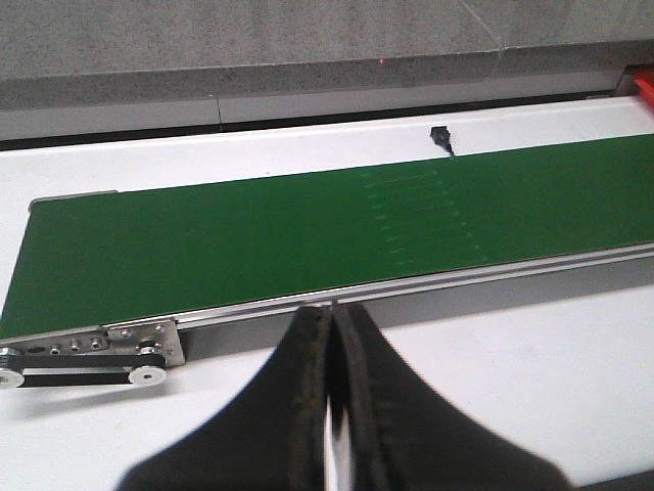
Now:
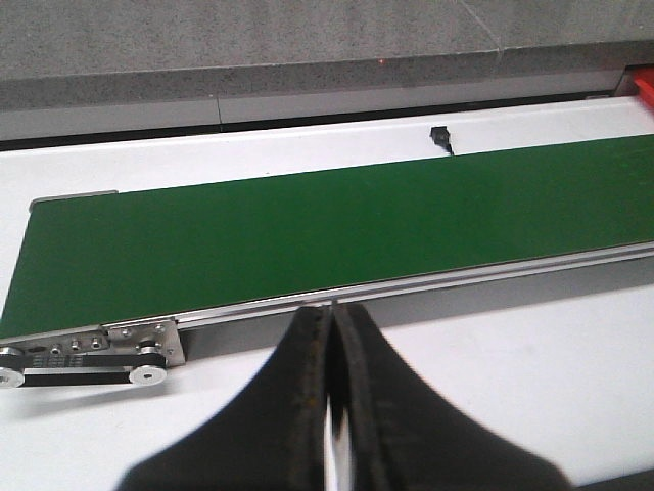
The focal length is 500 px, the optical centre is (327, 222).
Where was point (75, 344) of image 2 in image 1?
[74, 344]
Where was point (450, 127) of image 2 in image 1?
[450, 127]
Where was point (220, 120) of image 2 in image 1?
[219, 120]
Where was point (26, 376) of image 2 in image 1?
[25, 377]
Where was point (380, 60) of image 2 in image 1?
[380, 60]
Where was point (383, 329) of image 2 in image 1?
[384, 330]
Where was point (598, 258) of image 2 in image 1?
[599, 258]
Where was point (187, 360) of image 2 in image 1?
[187, 360]
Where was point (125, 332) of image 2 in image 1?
[124, 333]
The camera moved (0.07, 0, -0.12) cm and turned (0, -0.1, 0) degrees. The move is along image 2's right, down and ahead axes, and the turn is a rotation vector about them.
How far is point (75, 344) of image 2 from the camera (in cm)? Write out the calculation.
Same point in image 1: (74, 344)
Lens distortion: small
Corrected for the turn = (74, 344) rotated by (0, 0.1, 0) degrees = (75, 344)
Shift in x = 75 - 75 = 0 px, too small to triangulate
Depth by eye ≈ 37.1 cm
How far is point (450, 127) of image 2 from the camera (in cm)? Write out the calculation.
Same point in image 1: (450, 127)
Lens distortion: small
Corrected for the turn = (450, 127) rotated by (0, 0.1, 0) degrees = (451, 127)
Shift in x = 451 - 450 = 1 px, too small to triangulate
Depth by eye ≈ 69.5 cm
